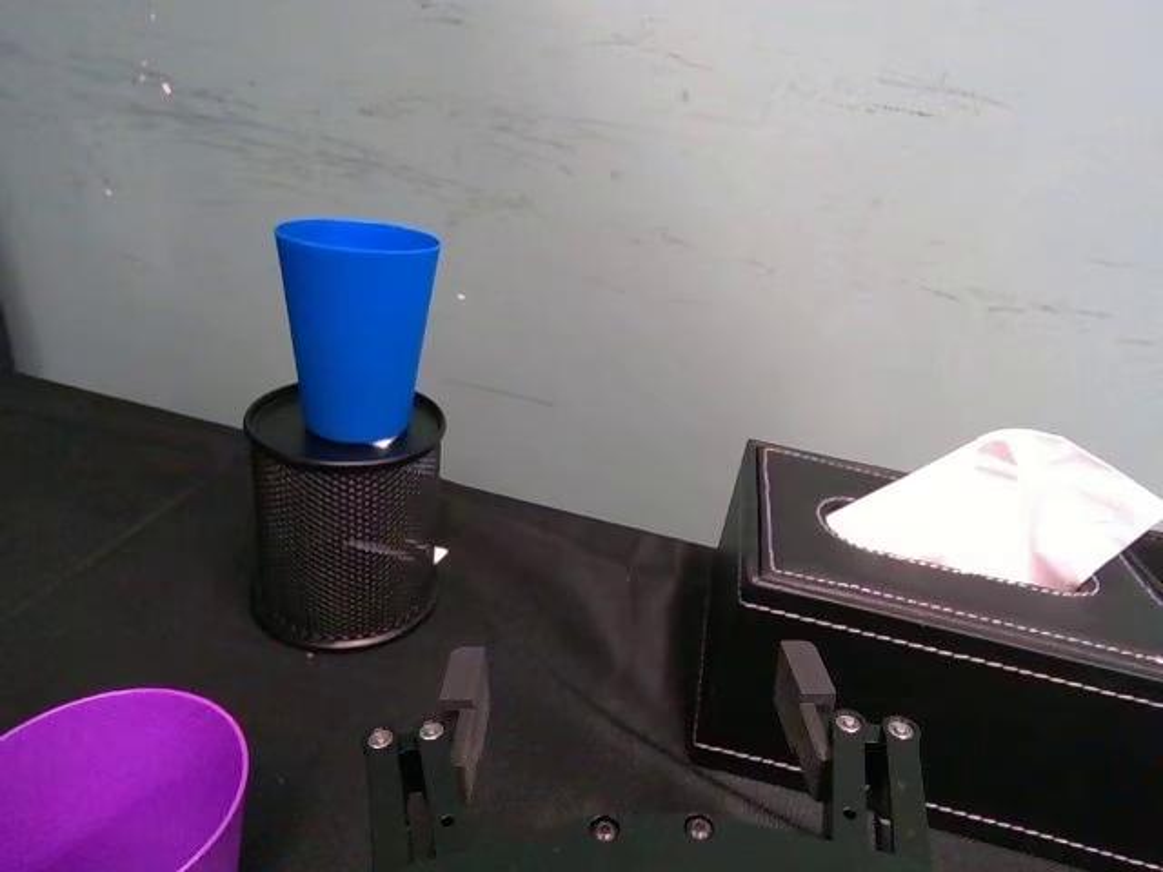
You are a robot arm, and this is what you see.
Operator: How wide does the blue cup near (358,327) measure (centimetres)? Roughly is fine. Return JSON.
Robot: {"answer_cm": 5}
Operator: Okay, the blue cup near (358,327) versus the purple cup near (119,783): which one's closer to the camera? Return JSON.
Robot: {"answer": "purple cup"}
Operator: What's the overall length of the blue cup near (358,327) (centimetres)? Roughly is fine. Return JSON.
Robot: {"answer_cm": 10}
